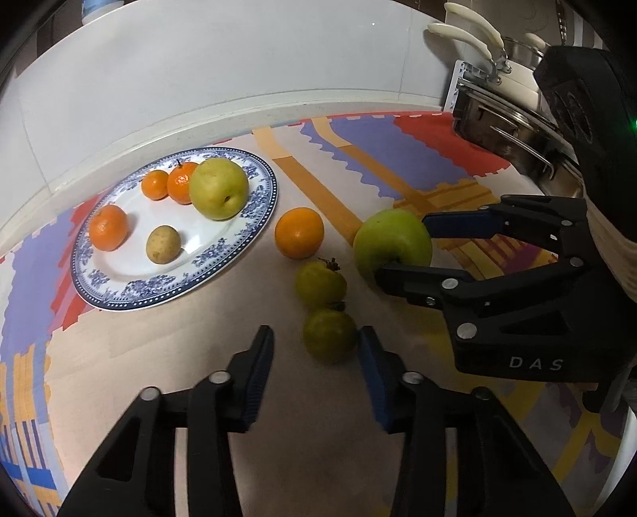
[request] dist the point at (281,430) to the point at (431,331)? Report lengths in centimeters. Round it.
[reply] ~11 centimeters
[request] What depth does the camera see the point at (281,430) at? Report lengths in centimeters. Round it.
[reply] Roughly 10 centimeters.
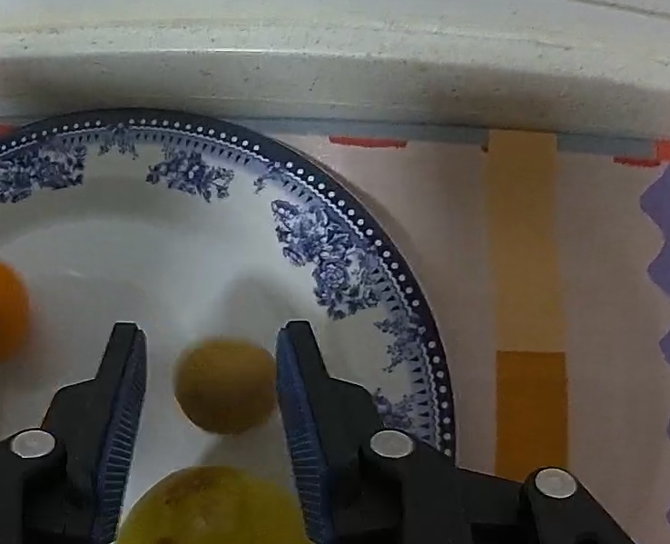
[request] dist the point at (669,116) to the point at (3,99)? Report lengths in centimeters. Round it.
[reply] ~26 centimeters
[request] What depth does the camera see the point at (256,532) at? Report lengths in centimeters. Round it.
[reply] Roughly 11 centimeters.
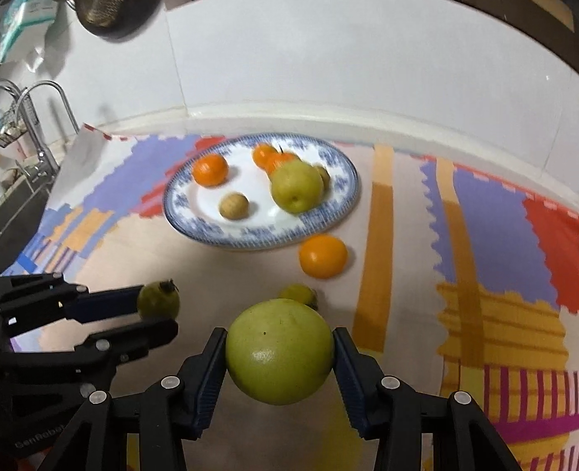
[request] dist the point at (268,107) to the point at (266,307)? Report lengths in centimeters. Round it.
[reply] ~33 centimeters
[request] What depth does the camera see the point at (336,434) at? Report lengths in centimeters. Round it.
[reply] Roughly 12 centimeters.
